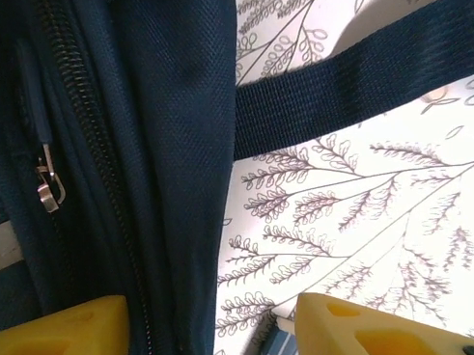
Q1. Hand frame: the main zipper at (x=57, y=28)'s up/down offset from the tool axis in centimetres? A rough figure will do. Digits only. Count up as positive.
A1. 6

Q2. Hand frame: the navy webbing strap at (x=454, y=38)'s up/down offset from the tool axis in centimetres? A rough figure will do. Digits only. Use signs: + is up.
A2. 6

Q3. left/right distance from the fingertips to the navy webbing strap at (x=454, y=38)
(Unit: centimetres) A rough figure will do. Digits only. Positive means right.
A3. 8

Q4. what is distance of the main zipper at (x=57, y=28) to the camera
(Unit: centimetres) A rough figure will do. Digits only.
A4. 9

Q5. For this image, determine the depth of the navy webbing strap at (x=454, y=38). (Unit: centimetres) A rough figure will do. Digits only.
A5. 12

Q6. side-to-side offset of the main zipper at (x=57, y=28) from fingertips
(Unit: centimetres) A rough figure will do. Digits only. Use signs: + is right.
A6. -4

